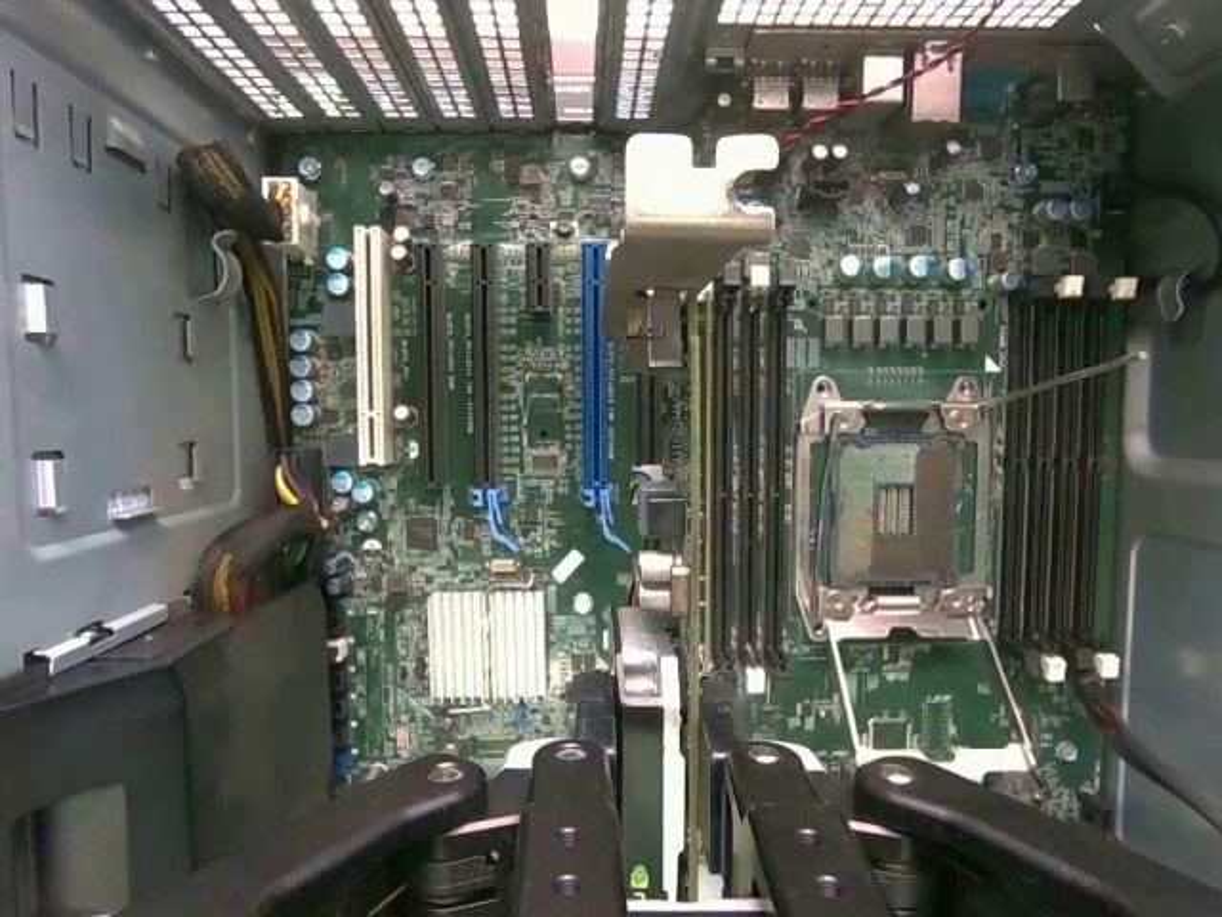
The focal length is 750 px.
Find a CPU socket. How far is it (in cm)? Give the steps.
Pixel: (898, 505)
Endpoints: (892, 402), (892, 631)
Apparent size = 631 − 402 = 229 px
Real size ≈ 8.7 cm
Distance from the camera = focal length × real size ÷ apparent size = 750 × 8.7 ÷ 229 = 28.5 cm
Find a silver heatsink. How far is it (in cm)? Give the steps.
Pixel: (487, 640)
Endpoints: (428, 645), (545, 645)
Apparent size = 545 − 428 = 117 px
Real size ≈ 4.4 cm
Distance from the camera = focal length × real size ÷ apparent size = 750 × 4.4 ÷ 117 = 28.2 cm
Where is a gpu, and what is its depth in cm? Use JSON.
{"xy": [673, 690], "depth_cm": 13.5}
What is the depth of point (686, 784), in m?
0.13
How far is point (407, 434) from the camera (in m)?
0.28
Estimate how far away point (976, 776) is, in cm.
24.7
